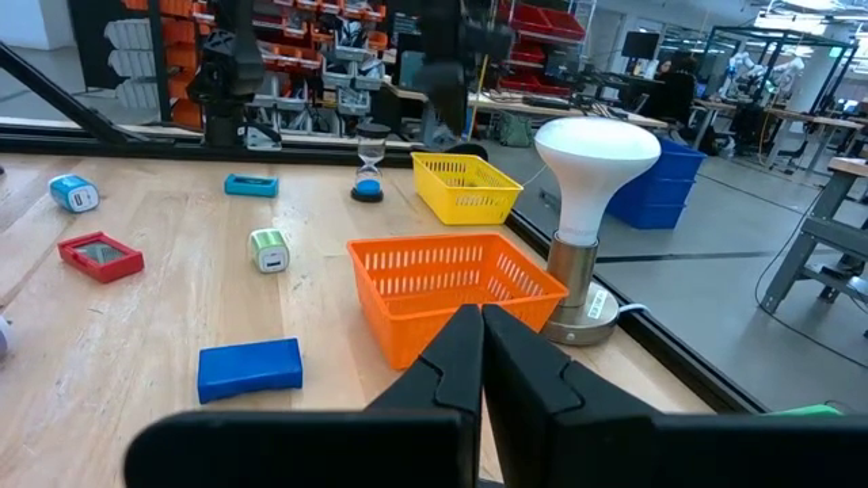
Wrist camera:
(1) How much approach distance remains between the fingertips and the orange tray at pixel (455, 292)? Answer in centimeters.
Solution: 27.8
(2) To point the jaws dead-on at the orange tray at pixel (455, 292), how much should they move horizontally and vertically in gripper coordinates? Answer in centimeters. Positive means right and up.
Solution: [0.9, -13.1]
